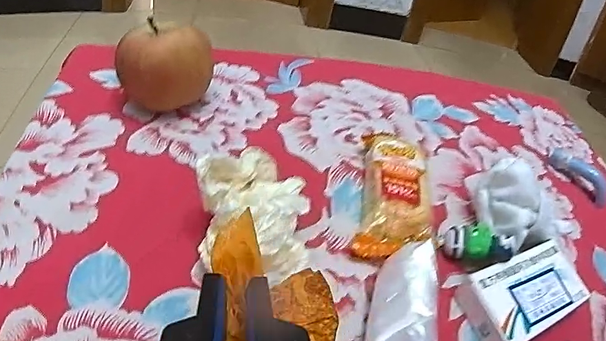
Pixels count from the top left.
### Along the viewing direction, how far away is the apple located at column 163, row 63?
approximately 0.266m

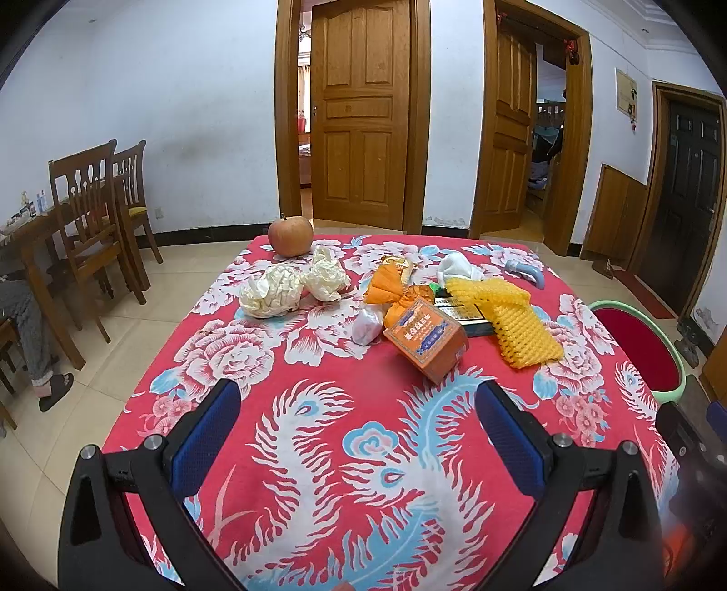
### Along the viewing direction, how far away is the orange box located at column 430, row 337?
approximately 0.201m

